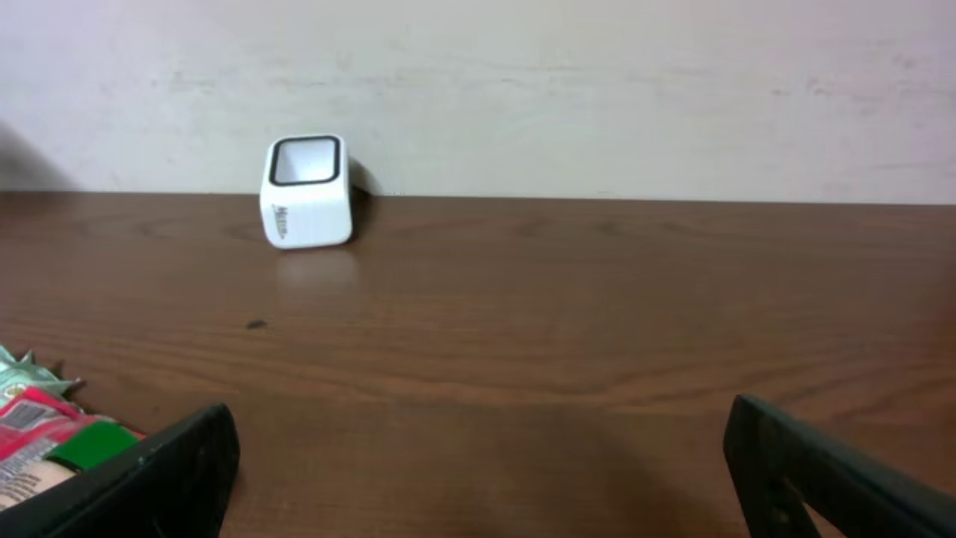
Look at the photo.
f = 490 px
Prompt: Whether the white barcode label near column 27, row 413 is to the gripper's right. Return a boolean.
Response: False

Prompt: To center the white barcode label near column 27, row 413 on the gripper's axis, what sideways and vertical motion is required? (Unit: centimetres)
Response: Left 26.6 cm and down 12.7 cm

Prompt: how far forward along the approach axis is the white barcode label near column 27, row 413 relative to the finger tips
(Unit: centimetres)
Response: 15.0 cm

